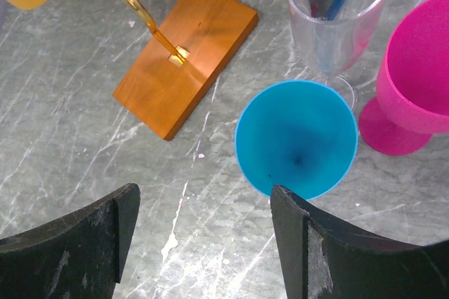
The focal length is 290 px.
If this image had been mistakenly mirrored left-to-right, on which side of the blue cup at <297, 130> would the pink cup at <430, 101> appear, left or right?
Answer: left
With x increasing to the right across the image, is the x-coordinate of the blue cup at <297, 130> greater than that of the pink cup at <430, 101>?
Answer: no
